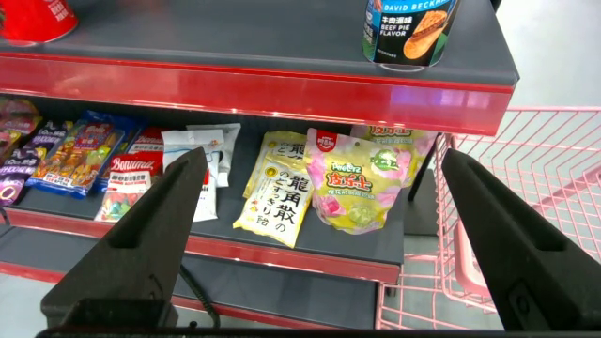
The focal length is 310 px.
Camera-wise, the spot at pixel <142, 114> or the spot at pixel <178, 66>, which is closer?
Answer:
The spot at pixel <178, 66>
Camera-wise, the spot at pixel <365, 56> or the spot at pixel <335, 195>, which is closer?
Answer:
The spot at pixel <365, 56>
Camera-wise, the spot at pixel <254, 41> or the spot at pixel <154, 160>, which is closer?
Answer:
The spot at pixel <254, 41>
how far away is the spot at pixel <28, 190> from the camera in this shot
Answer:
28.0 in
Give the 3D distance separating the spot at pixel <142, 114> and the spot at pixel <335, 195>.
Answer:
22.3 in
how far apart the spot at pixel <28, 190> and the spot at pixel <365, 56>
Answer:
32.6 in
